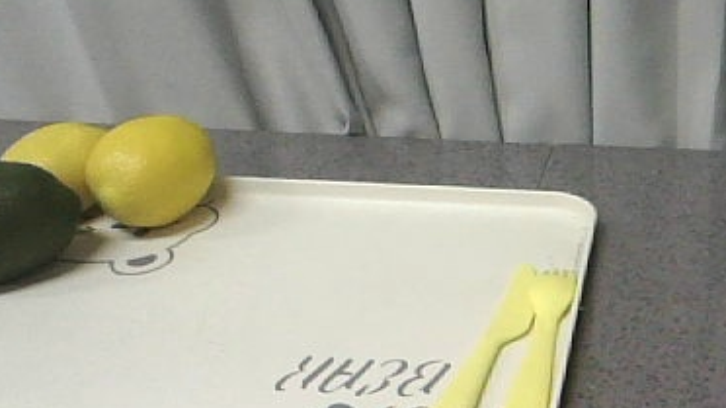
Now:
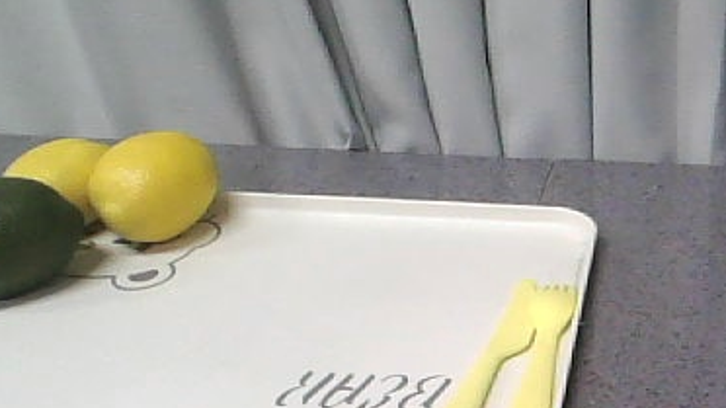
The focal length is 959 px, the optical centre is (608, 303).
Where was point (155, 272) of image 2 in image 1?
[153, 257]
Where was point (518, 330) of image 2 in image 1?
[517, 315]
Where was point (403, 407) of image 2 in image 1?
[402, 391]
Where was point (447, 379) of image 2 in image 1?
[447, 364]
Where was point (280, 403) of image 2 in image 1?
[279, 387]
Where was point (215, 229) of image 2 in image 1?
[213, 214]
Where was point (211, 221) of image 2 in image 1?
[210, 206]
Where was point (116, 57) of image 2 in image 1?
[112, 41]
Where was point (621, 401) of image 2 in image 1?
[621, 386]
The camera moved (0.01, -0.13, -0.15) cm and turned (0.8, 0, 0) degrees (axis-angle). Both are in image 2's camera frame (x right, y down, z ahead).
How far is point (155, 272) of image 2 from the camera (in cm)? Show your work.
In image 1: (153, 257)
Lens distortion: small
Without the rotation = (153, 257) rotated by (-0.8, 0, 0) degrees = (153, 270)
Disparity in x = 153 − 155 = -2 px, too small to triangulate
Depth ≈ 59.1 cm
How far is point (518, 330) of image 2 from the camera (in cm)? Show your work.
In image 1: (517, 315)
Lens distortion: small
Without the rotation = (517, 315) rotated by (-0.8, 0, 0) degrees = (517, 328)
Disparity in y = 328 − 330 = -2 px, too small to triangulate
Depth ≈ 53.0 cm
